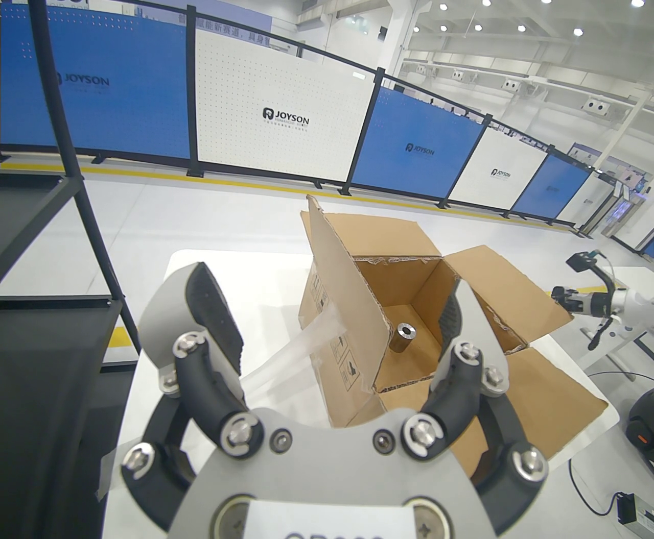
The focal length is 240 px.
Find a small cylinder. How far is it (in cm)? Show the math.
Location: (405, 332)
Endpoints: (395, 352), (410, 324)
Apparent size = √((410 − 395)² + (352 − 324)²) = 32 px
Actual size ≈ 6.2 cm
Distance from the camera = focal length × actual size ÷ apparent size = 240 × 6.2 ÷ 32 = 46.5 cm
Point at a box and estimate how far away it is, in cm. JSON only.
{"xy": [382, 272], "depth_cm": 48.9}
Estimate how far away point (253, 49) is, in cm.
169.9
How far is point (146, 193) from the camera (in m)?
1.74
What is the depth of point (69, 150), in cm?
40.8
